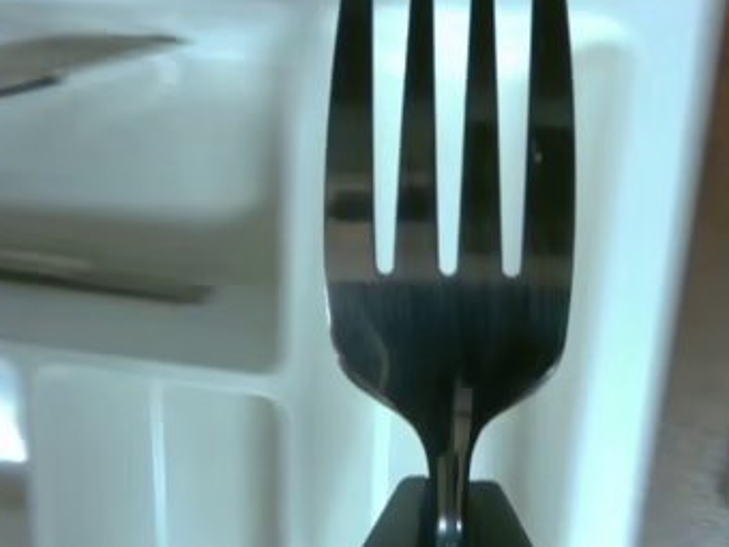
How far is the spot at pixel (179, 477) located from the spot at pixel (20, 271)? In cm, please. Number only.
9.1
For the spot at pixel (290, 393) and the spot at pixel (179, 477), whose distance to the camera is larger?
spot at pixel (179, 477)
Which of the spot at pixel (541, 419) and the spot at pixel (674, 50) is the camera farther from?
spot at pixel (541, 419)
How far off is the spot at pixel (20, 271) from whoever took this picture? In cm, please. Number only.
25.5
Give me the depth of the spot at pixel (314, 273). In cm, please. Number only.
19.2
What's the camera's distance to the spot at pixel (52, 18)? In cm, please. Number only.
22.3
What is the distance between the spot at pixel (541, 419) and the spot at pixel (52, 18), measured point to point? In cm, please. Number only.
19.7
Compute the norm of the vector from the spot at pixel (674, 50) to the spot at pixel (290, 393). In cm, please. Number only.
12.9
